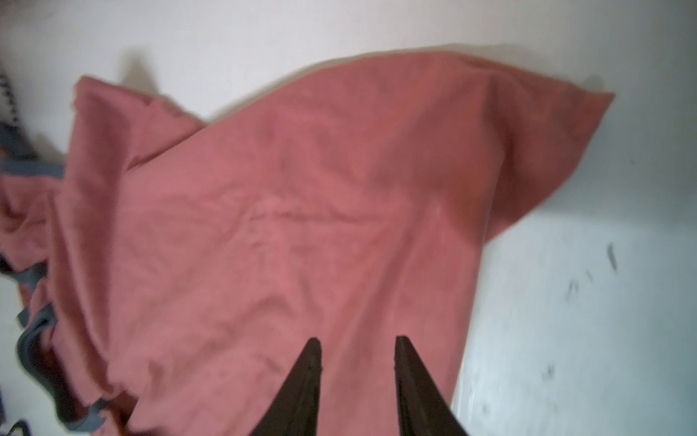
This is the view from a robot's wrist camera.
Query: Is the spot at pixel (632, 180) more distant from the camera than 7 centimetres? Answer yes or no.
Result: yes
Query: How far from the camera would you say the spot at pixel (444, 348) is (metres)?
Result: 0.151 metres
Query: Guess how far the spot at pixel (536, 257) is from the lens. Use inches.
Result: 5.1 inches
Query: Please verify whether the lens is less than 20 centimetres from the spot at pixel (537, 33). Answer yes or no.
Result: yes
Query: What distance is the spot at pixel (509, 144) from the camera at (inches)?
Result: 5.1 inches
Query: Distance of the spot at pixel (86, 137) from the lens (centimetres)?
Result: 23.1 centimetres
